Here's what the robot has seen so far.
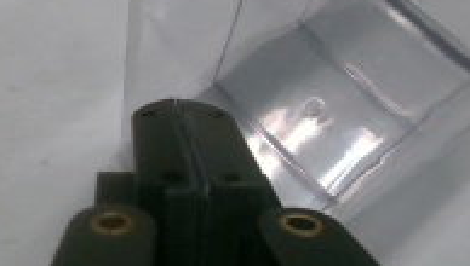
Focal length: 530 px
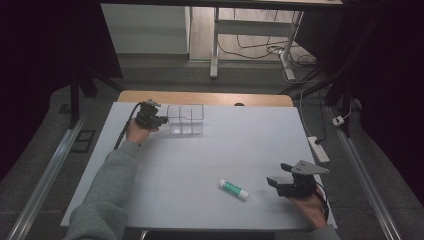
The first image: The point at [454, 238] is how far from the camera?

16.5 centimeters

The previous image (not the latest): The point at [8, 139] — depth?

14.7 centimeters

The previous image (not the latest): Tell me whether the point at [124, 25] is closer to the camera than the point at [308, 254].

nope

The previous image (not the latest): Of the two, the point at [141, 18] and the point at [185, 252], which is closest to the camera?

the point at [185, 252]

